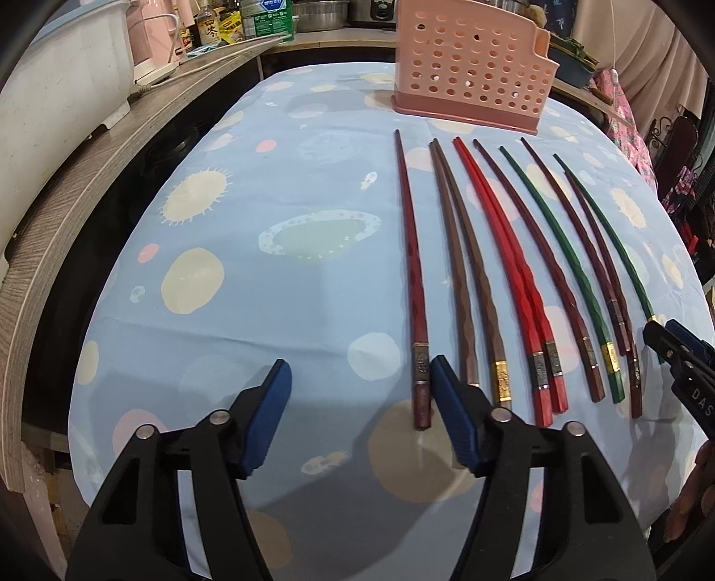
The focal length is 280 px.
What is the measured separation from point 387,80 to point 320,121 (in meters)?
0.177

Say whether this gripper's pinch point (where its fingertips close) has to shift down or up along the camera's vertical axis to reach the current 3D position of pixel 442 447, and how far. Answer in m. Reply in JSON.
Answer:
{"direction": "down", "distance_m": 0.035}

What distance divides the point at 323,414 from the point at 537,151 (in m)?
0.314

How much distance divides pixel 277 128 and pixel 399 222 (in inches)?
7.07

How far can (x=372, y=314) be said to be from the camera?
13.6cm

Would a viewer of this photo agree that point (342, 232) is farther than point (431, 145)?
No

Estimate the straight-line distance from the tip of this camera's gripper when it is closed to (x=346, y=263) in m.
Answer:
0.054

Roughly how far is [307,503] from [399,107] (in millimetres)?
338

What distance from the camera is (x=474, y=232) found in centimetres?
16.3

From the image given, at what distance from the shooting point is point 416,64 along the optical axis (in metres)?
0.201

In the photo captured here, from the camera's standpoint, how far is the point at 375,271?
149 mm

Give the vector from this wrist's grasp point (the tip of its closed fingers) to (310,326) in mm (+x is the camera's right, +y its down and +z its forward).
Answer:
(-23, -16, 3)

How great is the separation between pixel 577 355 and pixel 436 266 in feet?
0.339

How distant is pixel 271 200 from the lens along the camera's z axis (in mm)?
179

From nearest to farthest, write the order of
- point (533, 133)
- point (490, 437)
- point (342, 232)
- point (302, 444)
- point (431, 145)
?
1. point (490, 437)
2. point (302, 444)
3. point (342, 232)
4. point (431, 145)
5. point (533, 133)

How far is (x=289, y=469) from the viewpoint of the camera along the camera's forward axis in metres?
0.099

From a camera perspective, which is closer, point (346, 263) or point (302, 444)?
point (302, 444)

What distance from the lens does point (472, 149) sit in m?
0.214

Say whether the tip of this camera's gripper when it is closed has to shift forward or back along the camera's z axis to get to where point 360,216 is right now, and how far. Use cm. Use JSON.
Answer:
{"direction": "forward", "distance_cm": 3.9}

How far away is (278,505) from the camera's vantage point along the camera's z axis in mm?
89

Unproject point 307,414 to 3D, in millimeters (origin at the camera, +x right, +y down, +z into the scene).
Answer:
(-23, 56, 112)

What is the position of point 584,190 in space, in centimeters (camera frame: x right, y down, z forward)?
(22.5, -9.9, 19.0)

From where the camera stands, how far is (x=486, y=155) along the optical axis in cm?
20.5

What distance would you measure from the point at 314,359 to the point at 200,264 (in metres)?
0.097

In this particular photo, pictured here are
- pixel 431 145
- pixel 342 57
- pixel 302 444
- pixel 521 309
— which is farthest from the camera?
pixel 342 57

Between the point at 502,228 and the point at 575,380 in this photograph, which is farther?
the point at 502,228

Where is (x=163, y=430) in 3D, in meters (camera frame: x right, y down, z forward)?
(-0.102, 0.073, 0.102)
